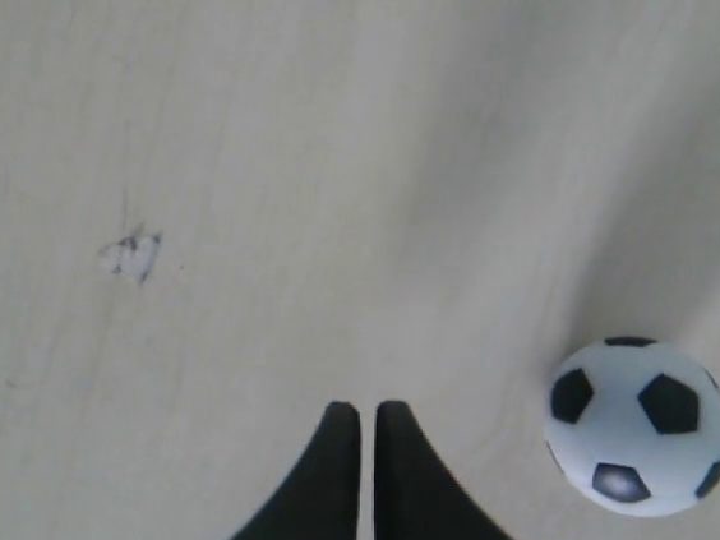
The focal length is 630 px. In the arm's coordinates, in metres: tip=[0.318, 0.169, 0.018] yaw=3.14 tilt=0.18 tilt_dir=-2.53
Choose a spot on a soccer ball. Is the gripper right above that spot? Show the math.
Soccer ball: pixel (637, 420)
Going straight down, the gripper lands at: (357, 394)
Offset right in the picture ≈ 0.047 m
Offset up in the picture ≈ 0.009 m, after correcting for the viewing angle (in raw pixels, the point is below the landing spot)
Picture right, in the arm's axes = (cos(yaw), sin(yaw)) = (cos(3.14), sin(3.14)) = (-1.000, 0.002)
Picture up, in the arm's axes = (-sin(yaw), cos(yaw)) = (-0.002, -1.000)
Move = offset right × picture right + offset up × picture up = 0.047 × (-1.000, 0.002) + 0.009 × (-0.002, -1.000) = (-0.047, -0.009) m
Goal = tip + move = (0.318, 0.169) + (-0.047, -0.009) = (0.271, 0.160) m
Distance to move = √((-0.047)² + (-0.009)²) = 0.048 m
Lined up (within 0.02 m)? 0.048 ≥ 0.02, so no
